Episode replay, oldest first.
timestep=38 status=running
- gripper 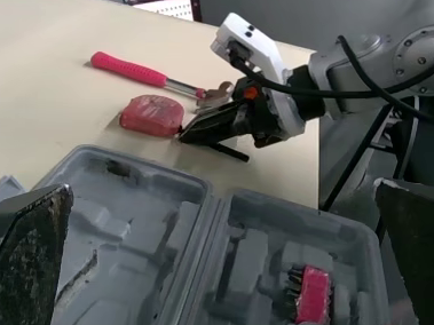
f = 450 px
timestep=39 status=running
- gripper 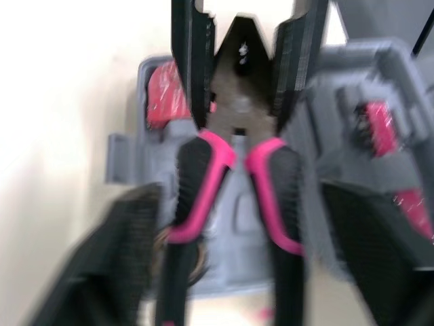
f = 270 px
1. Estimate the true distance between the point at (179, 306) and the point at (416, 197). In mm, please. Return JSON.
{"result_mm": 192}
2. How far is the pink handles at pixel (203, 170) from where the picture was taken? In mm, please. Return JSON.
{"result_mm": 95}
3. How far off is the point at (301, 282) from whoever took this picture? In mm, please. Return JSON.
{"result_mm": 80}
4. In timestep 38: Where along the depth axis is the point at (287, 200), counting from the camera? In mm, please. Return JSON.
{"result_mm": 346}
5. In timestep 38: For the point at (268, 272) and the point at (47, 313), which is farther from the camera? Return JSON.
{"result": "point at (268, 272)"}
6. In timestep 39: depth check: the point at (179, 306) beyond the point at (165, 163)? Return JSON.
{"result": false}
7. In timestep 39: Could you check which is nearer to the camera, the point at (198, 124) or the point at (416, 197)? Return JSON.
{"result": "point at (198, 124)"}
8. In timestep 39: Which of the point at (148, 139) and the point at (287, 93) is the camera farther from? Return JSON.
{"result": "point at (148, 139)"}
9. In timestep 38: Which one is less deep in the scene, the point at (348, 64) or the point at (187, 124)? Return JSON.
{"result": "point at (348, 64)"}
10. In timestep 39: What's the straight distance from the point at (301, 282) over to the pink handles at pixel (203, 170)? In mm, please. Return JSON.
{"result_mm": 47}
